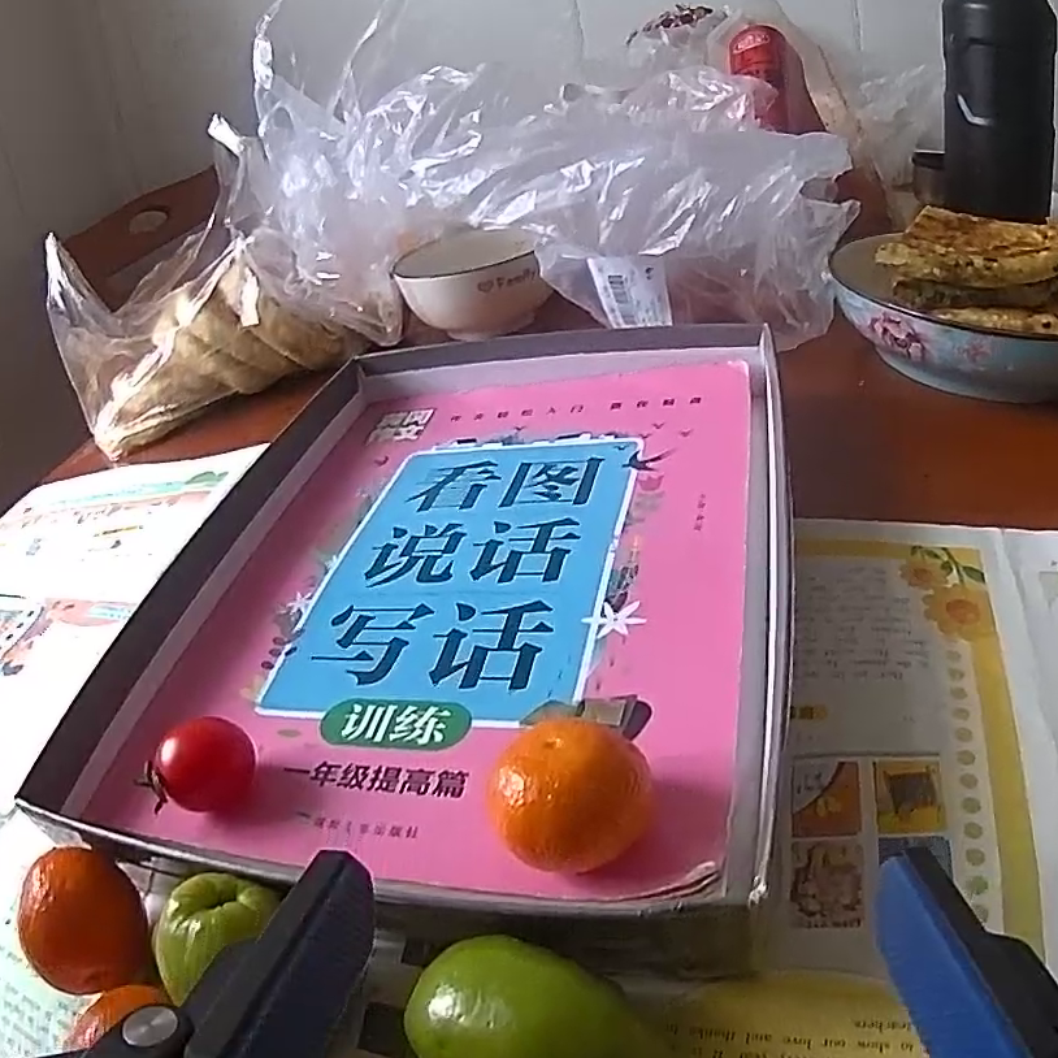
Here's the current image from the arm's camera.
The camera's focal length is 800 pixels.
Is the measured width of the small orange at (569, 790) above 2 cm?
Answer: yes
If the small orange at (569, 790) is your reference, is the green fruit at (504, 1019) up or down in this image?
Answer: down
